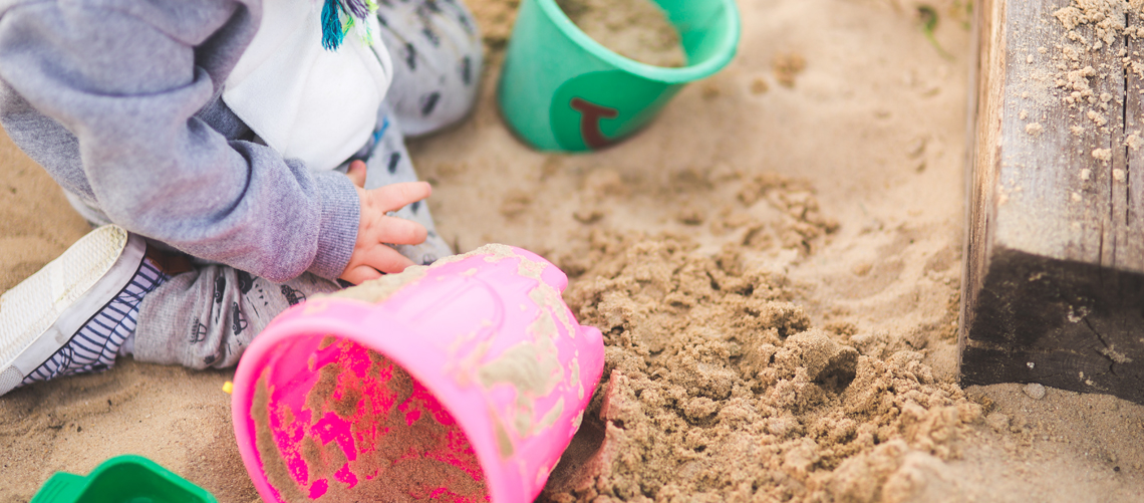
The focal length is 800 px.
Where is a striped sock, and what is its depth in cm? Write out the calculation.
Pixel: (102, 330)
Edge pixels: (22, 386), (162, 272)
Span in the image = sqrt((162 - 22)^2 + (386 - 272)^2) = 181 px
Actual span ≈ 9.5 cm
Distance = focal length * actual span / span in the image = 800 * 9.5 / 181 = 42.0 cm
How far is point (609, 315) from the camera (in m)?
0.432
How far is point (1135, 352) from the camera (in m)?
0.358
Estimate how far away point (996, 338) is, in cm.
37.4
